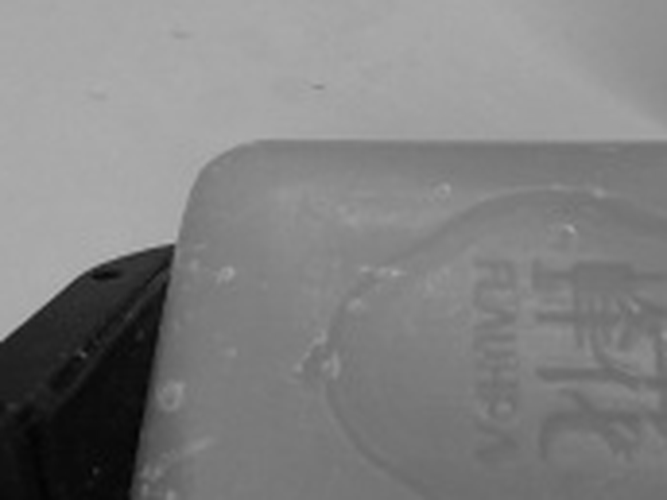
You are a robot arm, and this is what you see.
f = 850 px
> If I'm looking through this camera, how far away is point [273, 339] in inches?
3.0
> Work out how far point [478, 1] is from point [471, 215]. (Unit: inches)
4.6
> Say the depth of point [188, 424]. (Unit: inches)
2.9
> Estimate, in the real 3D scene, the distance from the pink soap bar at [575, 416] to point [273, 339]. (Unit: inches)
1.1
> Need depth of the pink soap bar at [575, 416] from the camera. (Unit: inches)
2.6
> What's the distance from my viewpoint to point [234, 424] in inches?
2.8
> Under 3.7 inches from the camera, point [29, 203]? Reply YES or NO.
NO.
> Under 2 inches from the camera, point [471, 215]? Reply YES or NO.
NO.
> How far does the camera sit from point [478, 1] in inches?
7.1
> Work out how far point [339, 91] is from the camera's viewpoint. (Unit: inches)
6.9
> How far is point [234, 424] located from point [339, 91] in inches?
4.5
